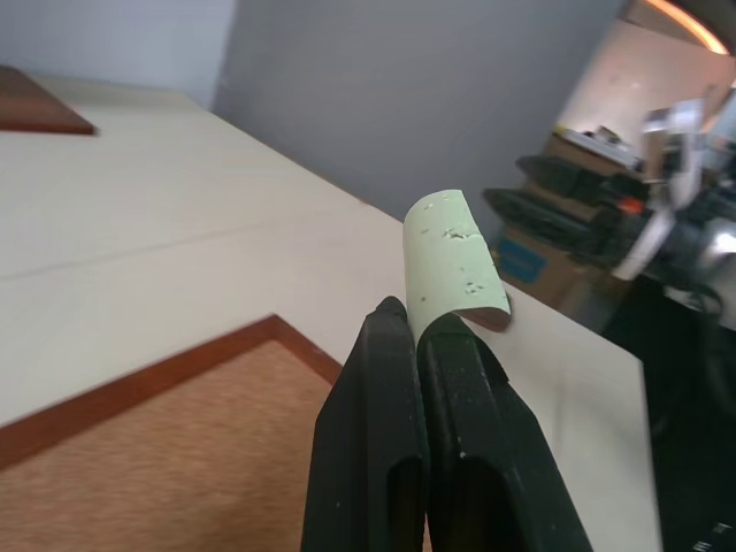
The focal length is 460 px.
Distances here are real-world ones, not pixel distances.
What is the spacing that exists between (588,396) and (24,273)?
0.44m

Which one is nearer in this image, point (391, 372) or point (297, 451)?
point (391, 372)

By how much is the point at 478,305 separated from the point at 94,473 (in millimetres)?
173

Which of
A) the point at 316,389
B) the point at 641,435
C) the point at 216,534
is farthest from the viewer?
the point at 641,435

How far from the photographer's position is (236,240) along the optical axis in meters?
0.40

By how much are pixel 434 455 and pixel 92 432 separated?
0.18 meters

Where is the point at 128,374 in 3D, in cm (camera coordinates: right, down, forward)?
(-11.8, 4.7, 22.0)

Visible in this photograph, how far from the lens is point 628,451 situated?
35.5 centimetres

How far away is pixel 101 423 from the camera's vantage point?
194mm

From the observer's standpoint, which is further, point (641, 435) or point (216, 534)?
point (641, 435)

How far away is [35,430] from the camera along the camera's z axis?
180 mm

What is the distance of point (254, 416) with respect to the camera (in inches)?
9.04

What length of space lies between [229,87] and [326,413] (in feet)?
2.86

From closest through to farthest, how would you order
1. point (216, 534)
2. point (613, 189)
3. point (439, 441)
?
point (439, 441) → point (216, 534) → point (613, 189)

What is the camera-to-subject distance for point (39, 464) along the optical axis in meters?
0.17

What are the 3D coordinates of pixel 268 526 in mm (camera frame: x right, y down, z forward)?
(-41, 102, 185)

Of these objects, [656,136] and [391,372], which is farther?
[656,136]

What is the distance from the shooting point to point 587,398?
40.6cm

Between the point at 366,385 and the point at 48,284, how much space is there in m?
0.27

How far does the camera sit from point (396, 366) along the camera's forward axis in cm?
6.8

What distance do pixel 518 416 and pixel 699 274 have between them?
0.29 m

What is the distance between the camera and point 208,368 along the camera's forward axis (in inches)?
9.67

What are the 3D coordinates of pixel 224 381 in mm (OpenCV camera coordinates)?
(-77, 55, 242)
